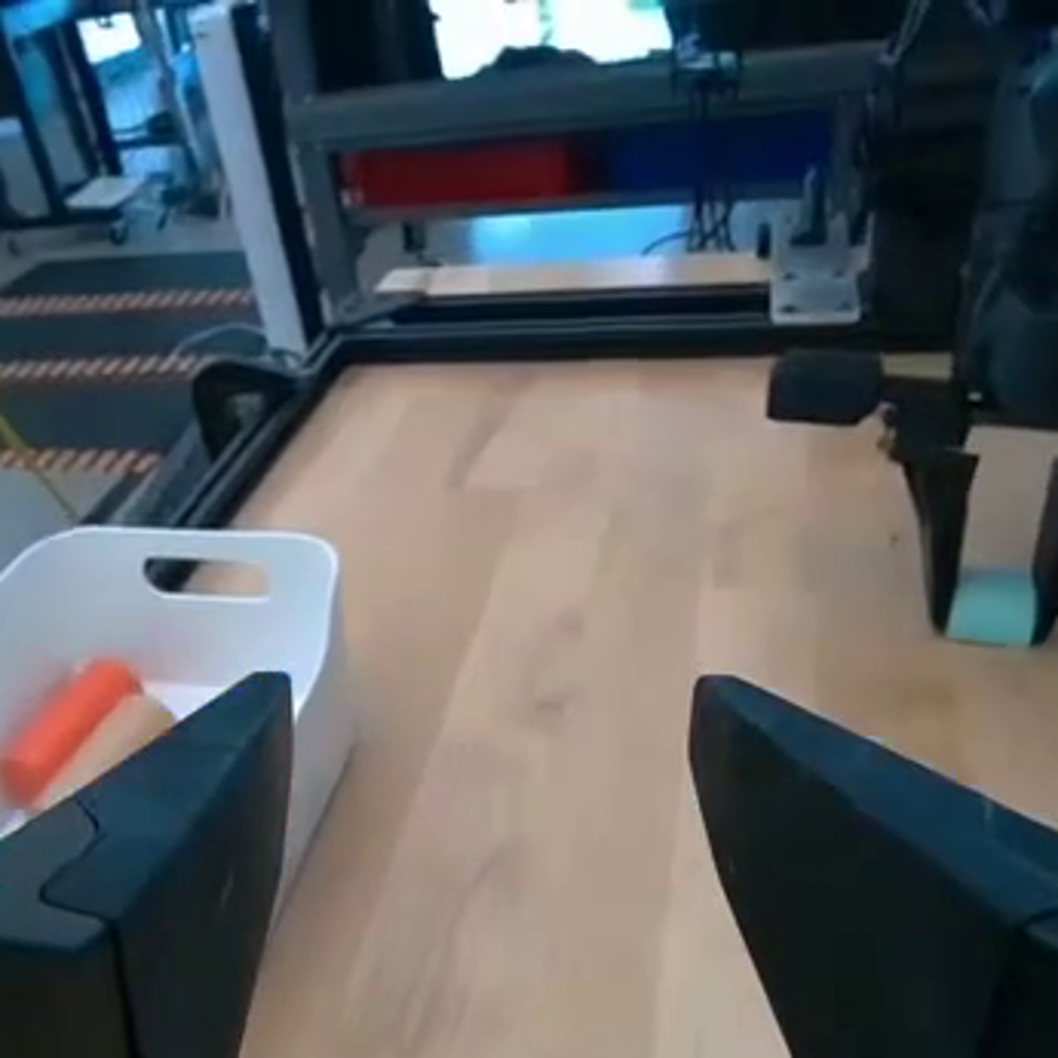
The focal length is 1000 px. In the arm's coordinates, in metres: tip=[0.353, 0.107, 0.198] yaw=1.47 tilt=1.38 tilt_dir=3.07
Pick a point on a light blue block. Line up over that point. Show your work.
Light blue block: pixel (995, 602)
Where the gripper would land: below the picture
Offset right in the picture ≈ 0.192 m
Offset up in the picture ≈ 0.236 m
Picture right, in the arm's axes = (cos(yaw), sin(yaw)) = (cos(1.47), sin(1.47)) = (0.101, 0.995)
Picture up, in the arm's axes = (-sin(yaw), cos(yaw)) = (-0.995, 0.101)
Move = offset right · picture right + offset up · picture up = 0.192 · (0.101, 0.995) + 0.236 · (-0.995, 0.101) = (-0.215, 0.215) m
Goal = tip + move = (0.353, 0.107) + (-0.215, 0.215) = (0.138, 0.322) m
Distance to move = √((-0.215)² + 0.215²) = 0.304 m
Lined up before the move (within 0.02 m)? 0.304 ≥ 0.02, so no
